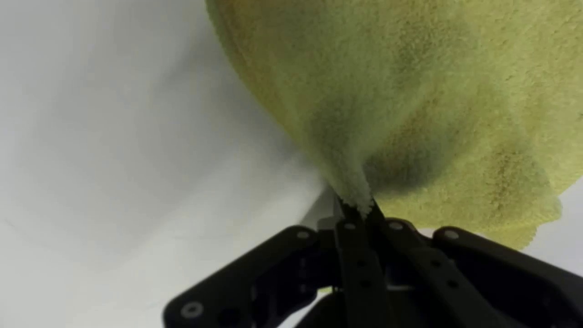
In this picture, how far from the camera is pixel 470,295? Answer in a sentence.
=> Pixel 470,295 sits 84 mm from the camera.
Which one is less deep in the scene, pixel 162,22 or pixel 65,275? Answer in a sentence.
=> For pixel 162,22 versus pixel 65,275, closer to the camera is pixel 162,22.
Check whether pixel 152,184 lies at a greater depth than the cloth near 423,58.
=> yep
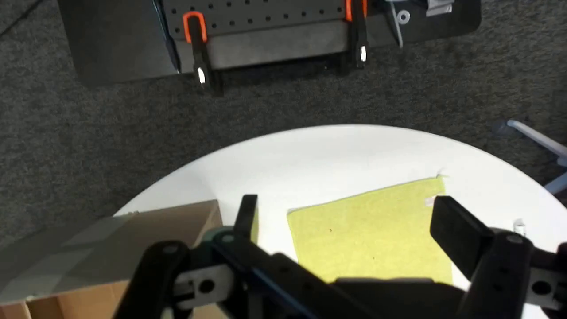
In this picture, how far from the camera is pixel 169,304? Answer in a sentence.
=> Pixel 169,304 sits 86 mm from the camera.
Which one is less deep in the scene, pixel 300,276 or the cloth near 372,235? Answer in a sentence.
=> For pixel 300,276 versus the cloth near 372,235, closer to the camera is pixel 300,276.
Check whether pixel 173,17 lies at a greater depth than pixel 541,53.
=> nope
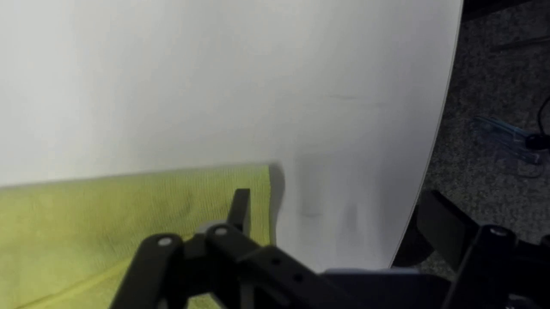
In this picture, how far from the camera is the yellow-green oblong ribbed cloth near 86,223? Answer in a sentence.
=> The yellow-green oblong ribbed cloth near 86,223 sits 227 mm from the camera.
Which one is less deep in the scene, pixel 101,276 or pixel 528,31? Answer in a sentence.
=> For pixel 101,276 versus pixel 528,31, closer to the camera is pixel 101,276.
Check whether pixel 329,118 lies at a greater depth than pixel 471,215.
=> nope
